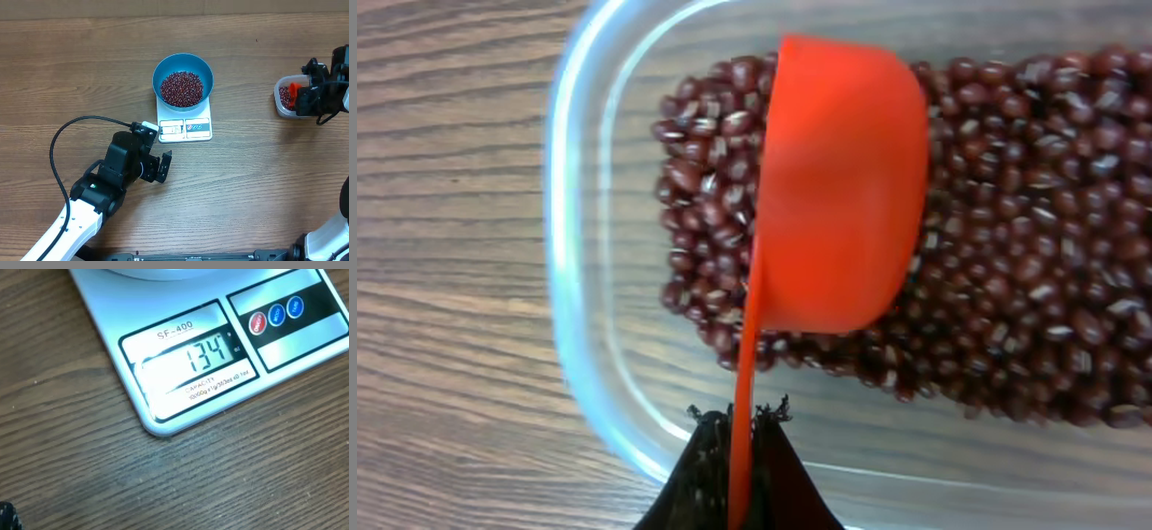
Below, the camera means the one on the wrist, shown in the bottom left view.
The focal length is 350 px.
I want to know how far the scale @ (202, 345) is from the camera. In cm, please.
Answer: About 20.8cm
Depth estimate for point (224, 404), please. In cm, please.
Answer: About 20.2cm
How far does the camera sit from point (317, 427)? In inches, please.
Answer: About 8.5in
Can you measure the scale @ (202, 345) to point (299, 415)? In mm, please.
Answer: About 75mm
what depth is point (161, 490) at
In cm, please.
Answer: About 19.9cm
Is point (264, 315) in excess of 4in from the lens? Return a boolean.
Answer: True
